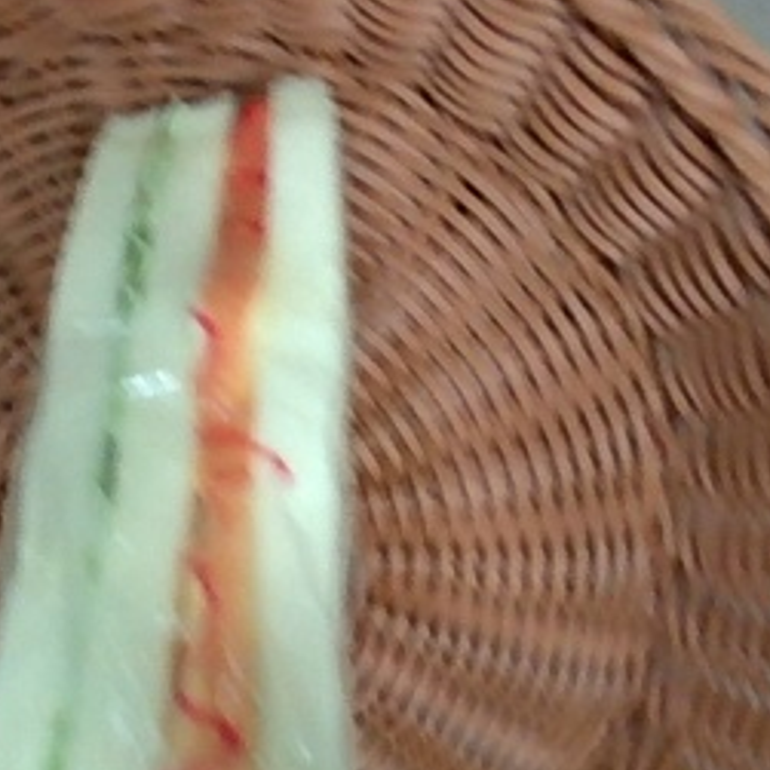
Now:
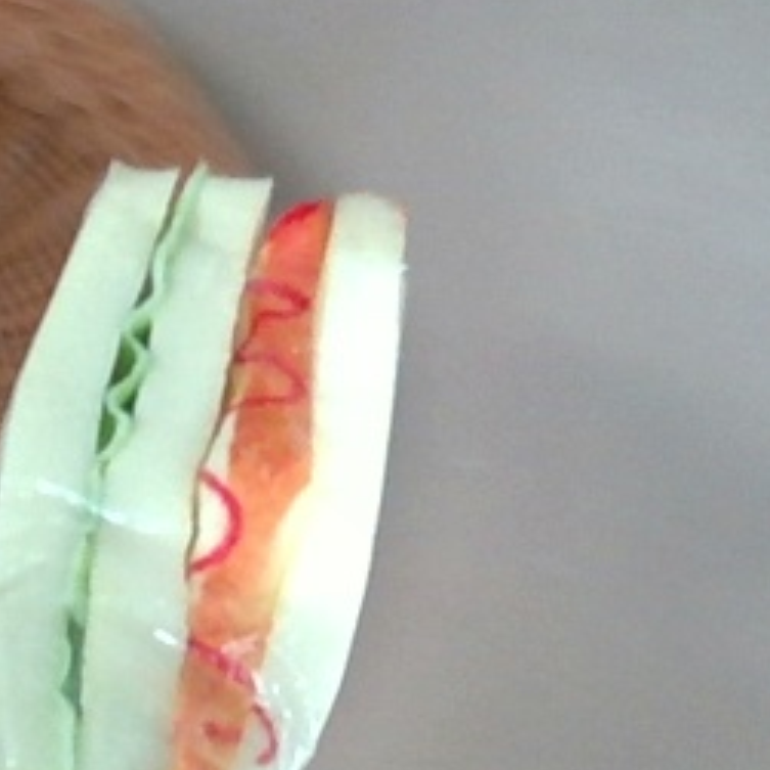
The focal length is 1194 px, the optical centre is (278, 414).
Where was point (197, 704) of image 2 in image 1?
moved
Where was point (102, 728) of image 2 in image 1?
moved
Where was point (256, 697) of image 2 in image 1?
moved
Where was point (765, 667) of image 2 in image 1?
out of view
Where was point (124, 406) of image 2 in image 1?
moved
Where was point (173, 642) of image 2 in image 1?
moved
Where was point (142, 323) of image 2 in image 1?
moved
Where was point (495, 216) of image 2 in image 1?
out of view
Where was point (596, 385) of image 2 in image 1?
out of view
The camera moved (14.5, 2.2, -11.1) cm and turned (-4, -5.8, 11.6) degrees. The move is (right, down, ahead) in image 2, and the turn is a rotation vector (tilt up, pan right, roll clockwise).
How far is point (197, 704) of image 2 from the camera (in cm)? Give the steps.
Match in image 1: it moved, so can't triangulate
Depth ~ 13.3 cm
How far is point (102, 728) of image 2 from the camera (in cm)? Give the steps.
Match in image 1: it moved, so can't triangulate
Depth ~ 13.0 cm
